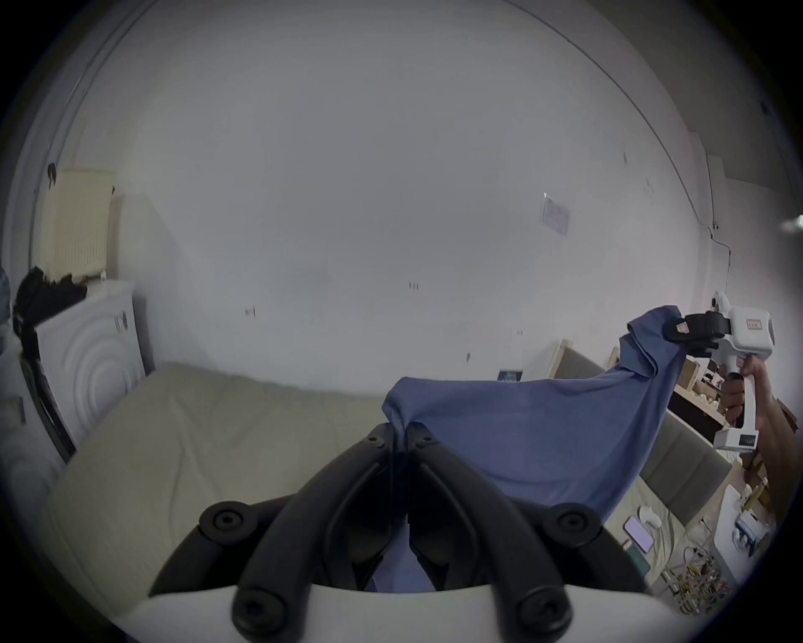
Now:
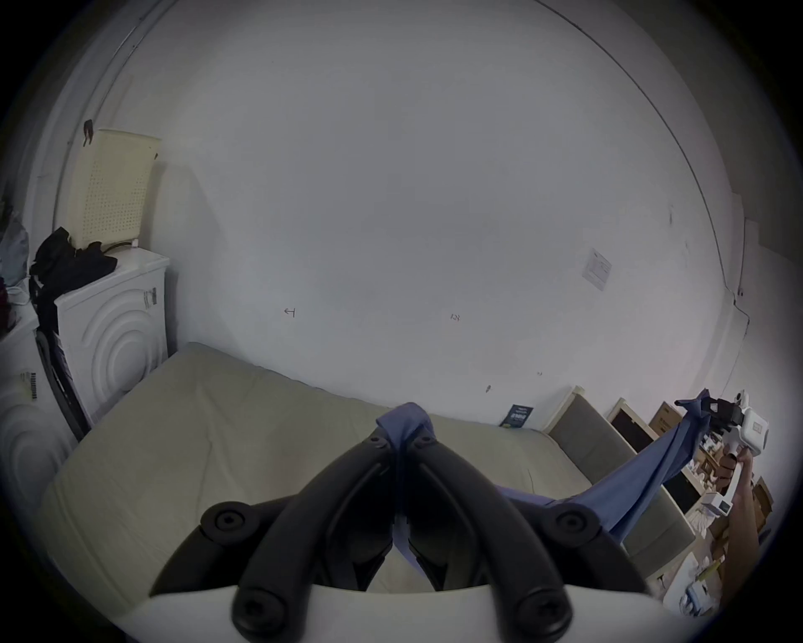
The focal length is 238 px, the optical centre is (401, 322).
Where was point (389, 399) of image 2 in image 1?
[368, 386]
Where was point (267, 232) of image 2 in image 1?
[217, 240]
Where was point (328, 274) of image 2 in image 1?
[279, 267]
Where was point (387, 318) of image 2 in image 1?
[344, 300]
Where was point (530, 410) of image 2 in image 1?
[519, 373]
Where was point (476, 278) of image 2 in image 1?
[427, 243]
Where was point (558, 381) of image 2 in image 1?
[542, 337]
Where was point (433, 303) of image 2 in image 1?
[387, 276]
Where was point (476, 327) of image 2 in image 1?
[438, 294]
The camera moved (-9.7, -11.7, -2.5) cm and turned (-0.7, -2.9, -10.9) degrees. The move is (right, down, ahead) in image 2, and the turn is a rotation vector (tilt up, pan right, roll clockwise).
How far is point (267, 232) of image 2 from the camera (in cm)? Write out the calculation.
In image 1: (217, 240)
Lens distortion: too large to triangulate
Depth ≈ 76.6 cm
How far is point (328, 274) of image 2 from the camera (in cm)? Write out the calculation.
In image 1: (279, 267)
Lens distortion: too large to triangulate
Depth ≈ 84.9 cm
